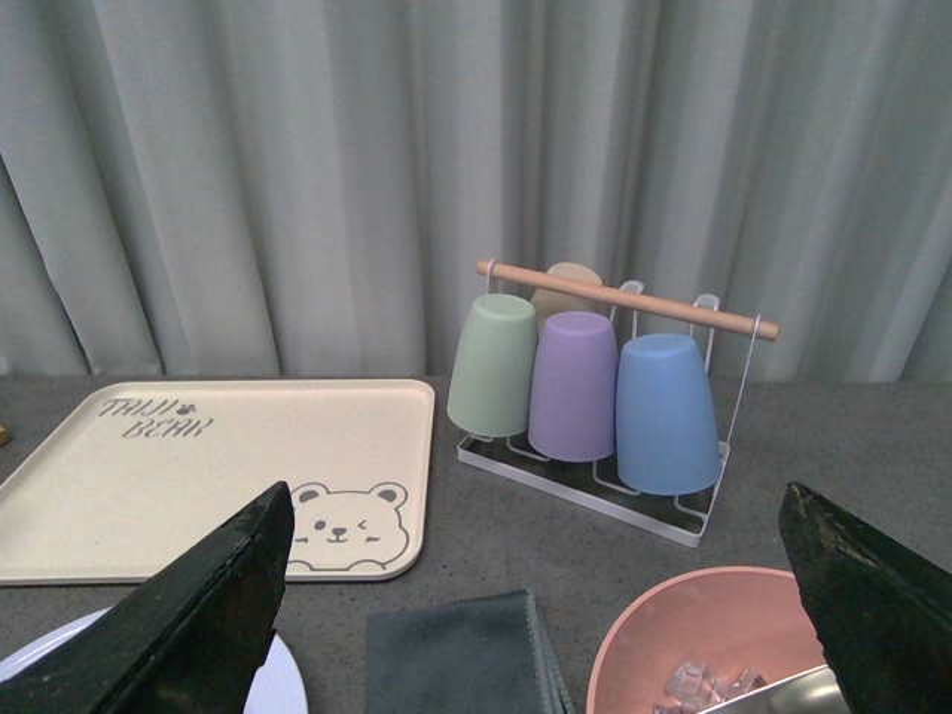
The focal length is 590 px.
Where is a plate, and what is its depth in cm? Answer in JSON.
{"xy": [284, 683], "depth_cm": 34.6}
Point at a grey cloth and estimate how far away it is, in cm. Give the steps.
Pixel: (454, 655)
Opposite edges: (366, 651), (554, 651)
Size in the image = 554 − 366 = 188 px
Physical size ≈ 12.2 cm
Depth = focal length × physical size ÷ size in the image = 590 × 12.2 ÷ 188 = 38.3 cm
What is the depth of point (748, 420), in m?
0.627
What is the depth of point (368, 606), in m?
0.426
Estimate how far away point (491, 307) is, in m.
0.485
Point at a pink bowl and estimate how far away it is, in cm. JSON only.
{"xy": [701, 647], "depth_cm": 34.2}
